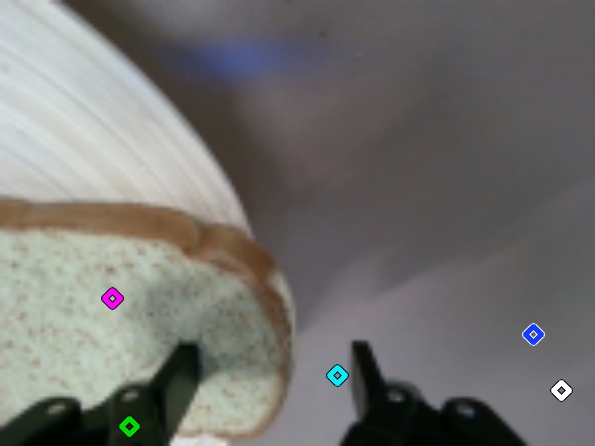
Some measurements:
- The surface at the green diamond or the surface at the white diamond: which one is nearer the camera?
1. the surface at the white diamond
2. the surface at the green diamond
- 2
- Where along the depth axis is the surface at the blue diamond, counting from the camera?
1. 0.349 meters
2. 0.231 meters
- 2
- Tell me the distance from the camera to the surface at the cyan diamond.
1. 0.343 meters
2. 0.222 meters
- 2
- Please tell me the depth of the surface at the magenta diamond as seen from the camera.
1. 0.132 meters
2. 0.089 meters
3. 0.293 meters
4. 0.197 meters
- 1
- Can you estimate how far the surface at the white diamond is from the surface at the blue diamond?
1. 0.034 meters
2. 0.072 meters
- 2
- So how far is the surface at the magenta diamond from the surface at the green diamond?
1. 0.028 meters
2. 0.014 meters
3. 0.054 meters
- 3
